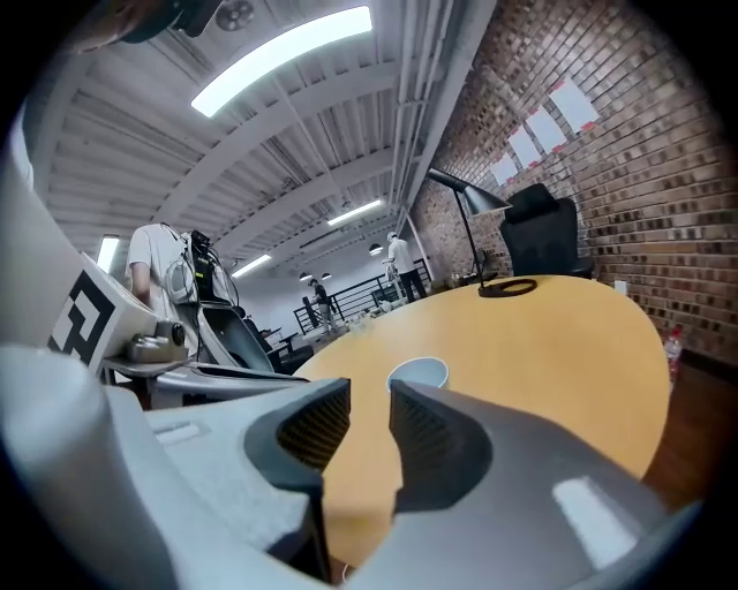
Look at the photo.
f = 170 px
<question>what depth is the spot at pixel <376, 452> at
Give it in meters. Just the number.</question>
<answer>0.18</answer>
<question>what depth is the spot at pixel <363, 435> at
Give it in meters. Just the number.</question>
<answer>0.22</answer>
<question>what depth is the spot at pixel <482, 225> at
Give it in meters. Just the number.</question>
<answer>1.94</answer>
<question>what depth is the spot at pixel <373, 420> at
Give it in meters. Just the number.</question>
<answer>0.25</answer>
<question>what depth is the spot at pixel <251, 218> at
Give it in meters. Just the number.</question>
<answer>2.83</answer>
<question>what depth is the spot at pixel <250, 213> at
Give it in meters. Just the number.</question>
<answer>2.81</answer>
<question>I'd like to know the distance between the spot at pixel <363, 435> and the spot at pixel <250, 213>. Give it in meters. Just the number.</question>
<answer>3.88</answer>
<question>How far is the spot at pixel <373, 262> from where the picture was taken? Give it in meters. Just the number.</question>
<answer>4.89</answer>
